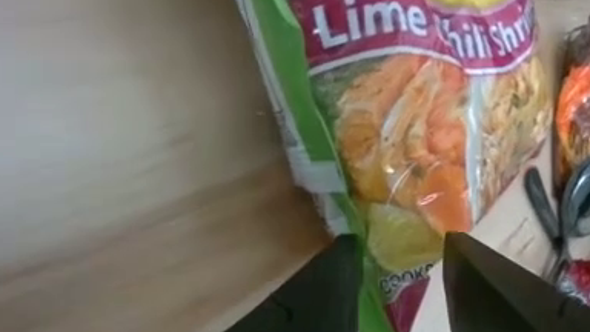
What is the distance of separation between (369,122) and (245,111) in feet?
0.109

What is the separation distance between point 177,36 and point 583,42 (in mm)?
253

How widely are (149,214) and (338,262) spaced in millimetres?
37

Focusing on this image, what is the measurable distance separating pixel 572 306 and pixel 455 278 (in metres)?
0.027

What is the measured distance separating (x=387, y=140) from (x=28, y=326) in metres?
0.067

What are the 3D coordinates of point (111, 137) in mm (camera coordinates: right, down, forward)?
(-33, -5, 95)

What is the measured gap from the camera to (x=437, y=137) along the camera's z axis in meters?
0.097

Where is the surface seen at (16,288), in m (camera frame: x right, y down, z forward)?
(-0.043, 0.019, 0.083)

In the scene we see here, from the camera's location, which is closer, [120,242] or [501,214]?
[120,242]

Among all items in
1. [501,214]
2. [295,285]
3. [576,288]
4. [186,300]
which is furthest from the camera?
[576,288]

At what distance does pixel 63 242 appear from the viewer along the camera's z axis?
0.288 feet

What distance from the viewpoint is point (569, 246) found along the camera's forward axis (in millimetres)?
231

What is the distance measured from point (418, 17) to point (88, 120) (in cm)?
6.5

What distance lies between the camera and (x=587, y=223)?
241 millimetres

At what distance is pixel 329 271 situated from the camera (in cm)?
8.4

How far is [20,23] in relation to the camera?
0.287 ft

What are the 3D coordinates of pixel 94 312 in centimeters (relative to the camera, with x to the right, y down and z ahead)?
(-3.4, 2.5, 8.9)

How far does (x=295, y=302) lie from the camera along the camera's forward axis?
0.072 metres

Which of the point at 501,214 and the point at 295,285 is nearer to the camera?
the point at 295,285

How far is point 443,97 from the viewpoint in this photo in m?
0.099

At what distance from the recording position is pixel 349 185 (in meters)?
0.094

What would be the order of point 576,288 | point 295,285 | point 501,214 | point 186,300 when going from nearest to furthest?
1. point 295,285
2. point 186,300
3. point 501,214
4. point 576,288
